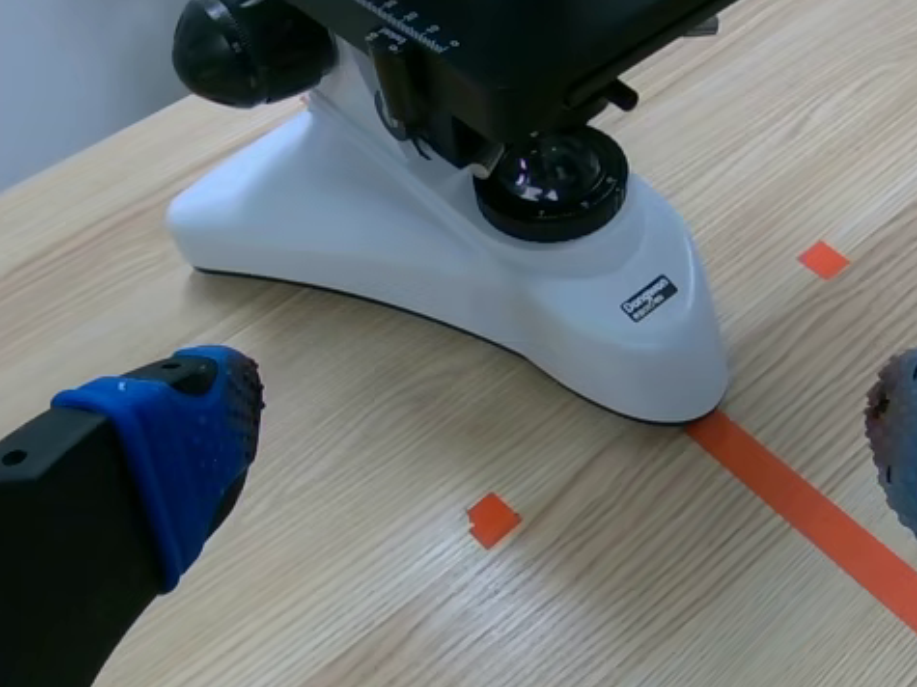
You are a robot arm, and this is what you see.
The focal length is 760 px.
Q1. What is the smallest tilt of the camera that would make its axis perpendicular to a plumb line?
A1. 51 deg

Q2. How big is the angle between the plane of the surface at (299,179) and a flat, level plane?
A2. 15 deg

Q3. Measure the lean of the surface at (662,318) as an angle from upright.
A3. 68 deg

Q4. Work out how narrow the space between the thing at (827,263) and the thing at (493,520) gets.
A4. 197 mm

